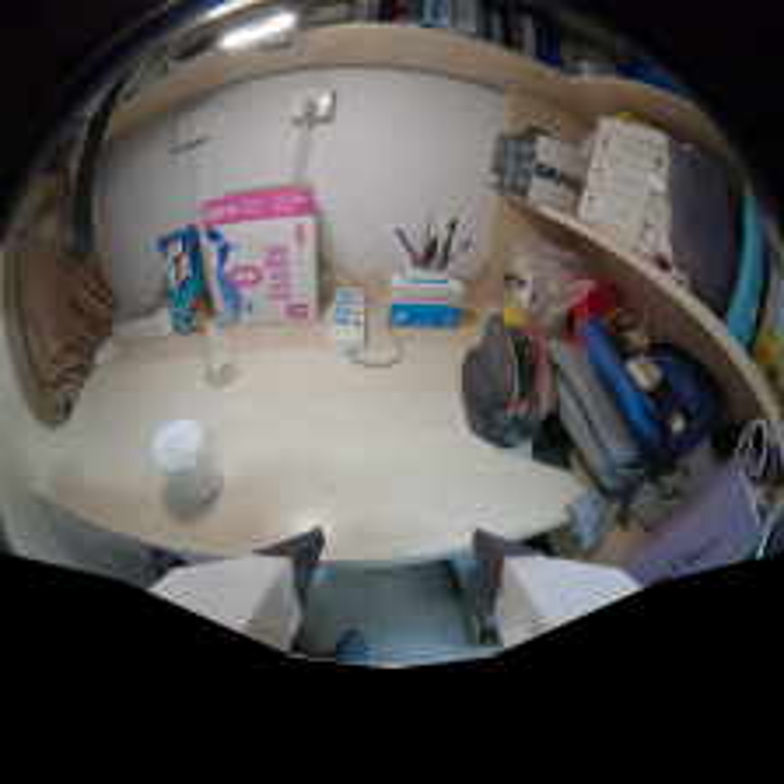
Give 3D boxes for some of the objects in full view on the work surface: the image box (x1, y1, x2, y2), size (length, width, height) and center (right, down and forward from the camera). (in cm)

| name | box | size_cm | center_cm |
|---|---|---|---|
| white tissue roll | [154, 420, 224, 500] | [7.4, 6.8, 7.6] | [-23.7, 8.7, 29.9] |

